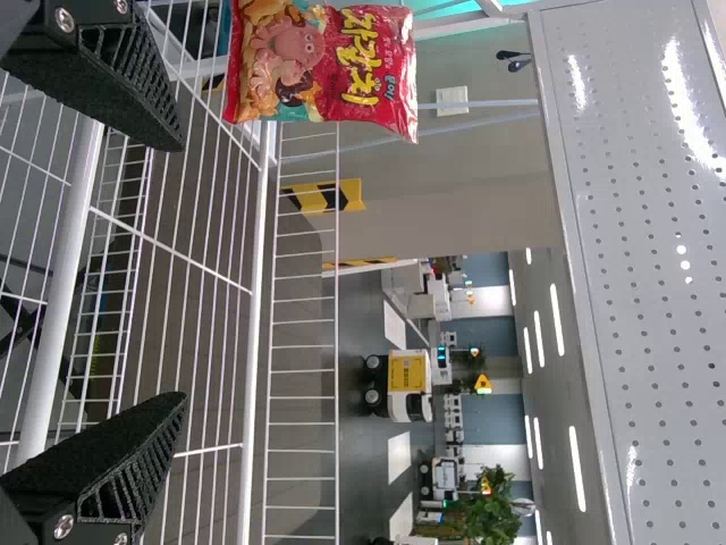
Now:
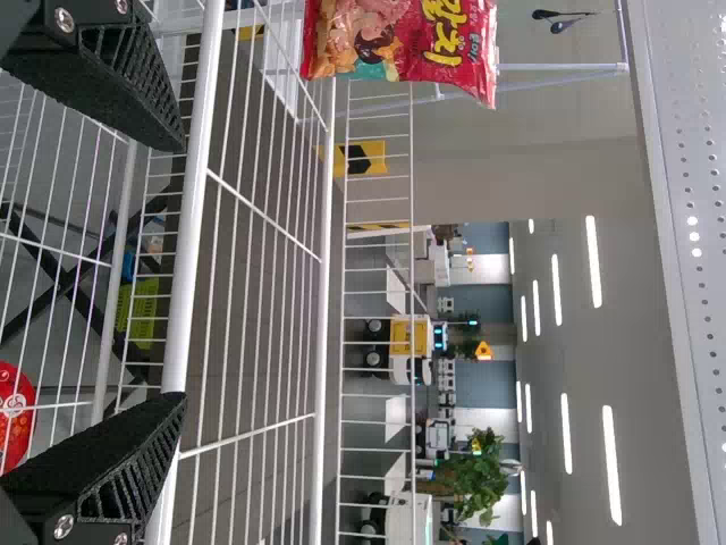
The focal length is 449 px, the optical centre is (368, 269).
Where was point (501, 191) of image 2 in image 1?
[497, 221]
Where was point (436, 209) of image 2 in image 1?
[433, 241]
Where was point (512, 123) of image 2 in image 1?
[503, 154]
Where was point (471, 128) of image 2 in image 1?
[464, 161]
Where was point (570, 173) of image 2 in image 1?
hidden
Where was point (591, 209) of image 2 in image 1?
hidden
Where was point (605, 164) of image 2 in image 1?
hidden
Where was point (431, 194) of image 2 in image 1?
[428, 227]
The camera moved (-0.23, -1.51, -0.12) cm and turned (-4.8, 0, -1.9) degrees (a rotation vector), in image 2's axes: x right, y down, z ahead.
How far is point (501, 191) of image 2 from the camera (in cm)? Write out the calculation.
Same point in image 1: (497, 221)
Lens distortion: small
Without the rotation = (497, 221) rotated by (4.8, 0, 1.9) degrees = (501, 187)
Disparity in y = 187 - 191 = -4 px, too small to triangulate
Estimated depth: about 188.2 cm
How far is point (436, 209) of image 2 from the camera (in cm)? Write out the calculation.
Same point in image 1: (433, 241)
Lens distortion: small
Without the rotation = (433, 241) rotated by (4.8, 0, 1.9) degrees = (435, 205)
Disparity in y = 205 - 209 = -4 px, too small to triangulate
Estimated depth: about 209.6 cm
